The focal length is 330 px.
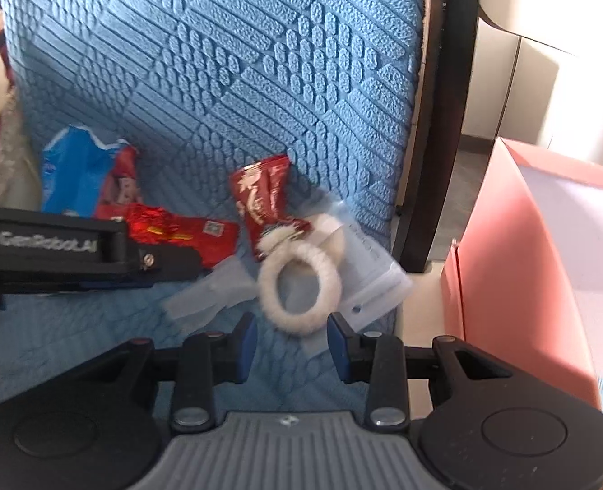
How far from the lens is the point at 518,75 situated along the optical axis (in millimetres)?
836

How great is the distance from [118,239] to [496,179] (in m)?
0.181

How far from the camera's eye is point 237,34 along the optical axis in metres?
0.181

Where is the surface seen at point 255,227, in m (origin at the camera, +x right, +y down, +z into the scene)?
(-0.035, -0.013, 0.252)

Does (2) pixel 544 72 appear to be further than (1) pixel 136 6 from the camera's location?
Yes

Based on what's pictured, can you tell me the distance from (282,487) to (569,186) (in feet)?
0.733

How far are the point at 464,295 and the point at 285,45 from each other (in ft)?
0.632

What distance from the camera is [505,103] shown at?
3.123ft

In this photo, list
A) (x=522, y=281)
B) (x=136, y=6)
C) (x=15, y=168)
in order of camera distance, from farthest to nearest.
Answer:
(x=15, y=168)
(x=136, y=6)
(x=522, y=281)

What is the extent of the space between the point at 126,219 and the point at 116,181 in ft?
0.127

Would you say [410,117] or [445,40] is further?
[410,117]

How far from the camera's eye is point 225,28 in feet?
0.591

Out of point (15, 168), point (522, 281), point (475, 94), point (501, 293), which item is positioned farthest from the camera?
point (475, 94)

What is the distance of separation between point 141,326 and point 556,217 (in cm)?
29.7

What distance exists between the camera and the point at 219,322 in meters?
0.215

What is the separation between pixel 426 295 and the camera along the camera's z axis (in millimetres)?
236

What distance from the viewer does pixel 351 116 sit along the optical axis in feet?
0.652

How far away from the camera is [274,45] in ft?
0.602

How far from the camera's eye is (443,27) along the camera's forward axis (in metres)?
0.146

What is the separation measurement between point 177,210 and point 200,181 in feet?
0.111

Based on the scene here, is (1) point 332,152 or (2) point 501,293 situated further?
(1) point 332,152

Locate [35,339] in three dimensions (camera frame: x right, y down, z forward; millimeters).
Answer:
(-209, 76, 194)

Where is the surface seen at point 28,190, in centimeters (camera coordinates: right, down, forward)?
(-28.5, -5.6, 26.0)
